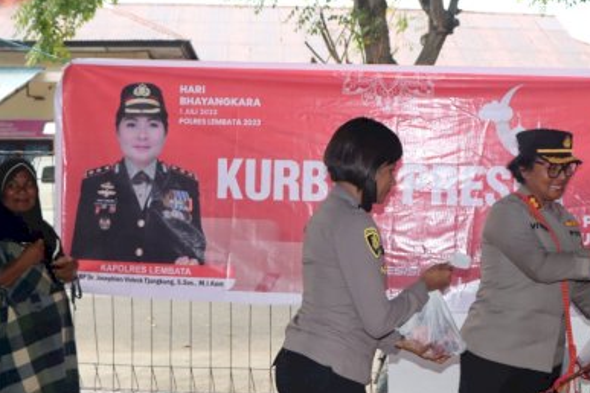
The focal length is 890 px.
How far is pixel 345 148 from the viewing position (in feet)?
9.83

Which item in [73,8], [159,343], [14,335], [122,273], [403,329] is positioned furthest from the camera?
[73,8]

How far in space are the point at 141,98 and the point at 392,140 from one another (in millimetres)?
2512

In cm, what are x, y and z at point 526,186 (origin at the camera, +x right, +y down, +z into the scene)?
(97, -4, 365)

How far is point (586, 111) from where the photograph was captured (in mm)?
4953

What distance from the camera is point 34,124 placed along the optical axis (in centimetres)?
1739

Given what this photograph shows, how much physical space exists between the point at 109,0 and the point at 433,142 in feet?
26.2

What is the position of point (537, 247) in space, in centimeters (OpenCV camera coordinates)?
(97, 20, 347)

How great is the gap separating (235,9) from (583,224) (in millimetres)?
23524

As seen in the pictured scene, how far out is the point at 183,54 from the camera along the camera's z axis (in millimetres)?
17033

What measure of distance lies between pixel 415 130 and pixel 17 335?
2393 millimetres

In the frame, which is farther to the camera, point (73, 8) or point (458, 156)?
point (73, 8)

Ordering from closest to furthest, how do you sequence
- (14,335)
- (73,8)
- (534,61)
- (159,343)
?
(14,335) < (159,343) < (73,8) < (534,61)

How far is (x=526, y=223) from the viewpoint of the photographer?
3.52m

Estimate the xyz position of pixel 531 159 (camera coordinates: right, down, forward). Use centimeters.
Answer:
(97, -15, 359)

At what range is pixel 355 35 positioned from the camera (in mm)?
11424

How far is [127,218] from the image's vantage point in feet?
17.1

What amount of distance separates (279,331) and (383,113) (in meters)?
5.37

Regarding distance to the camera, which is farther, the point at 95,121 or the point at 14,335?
the point at 95,121

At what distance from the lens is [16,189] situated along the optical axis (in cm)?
433

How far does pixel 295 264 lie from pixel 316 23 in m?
7.83

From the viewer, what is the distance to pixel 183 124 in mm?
5197

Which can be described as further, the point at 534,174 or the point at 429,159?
the point at 429,159
